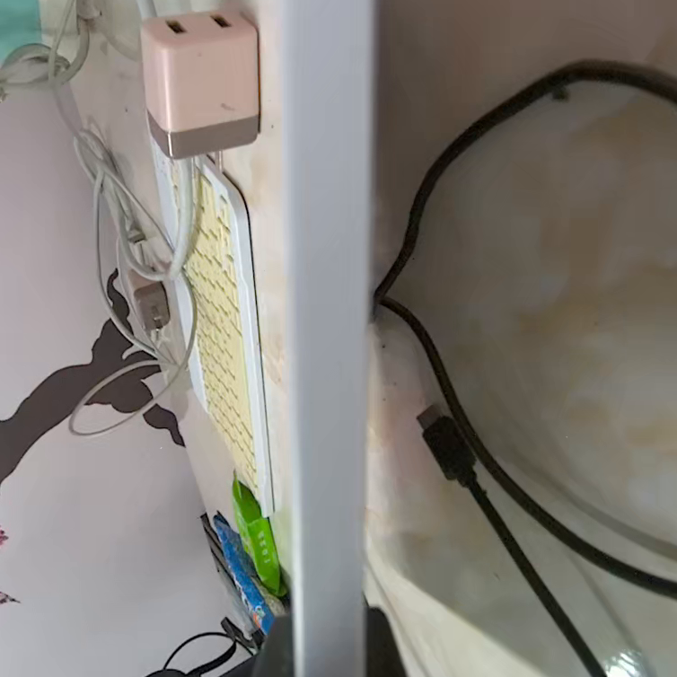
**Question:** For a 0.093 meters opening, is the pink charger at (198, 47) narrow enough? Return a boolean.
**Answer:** true

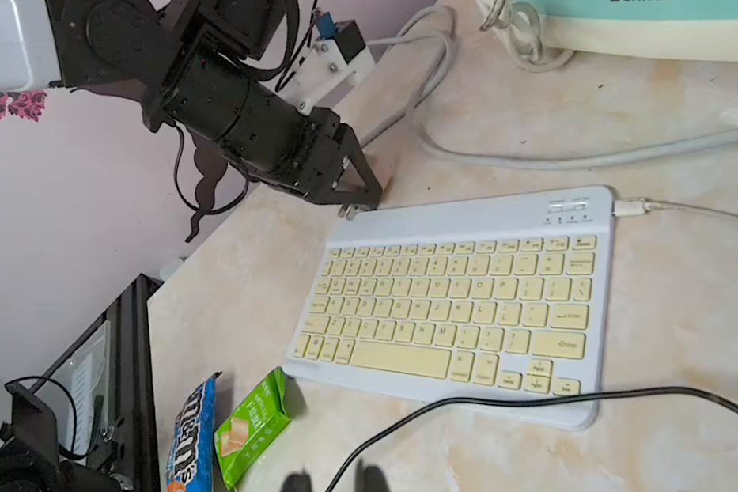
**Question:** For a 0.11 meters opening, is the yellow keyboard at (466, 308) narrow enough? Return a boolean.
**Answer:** false

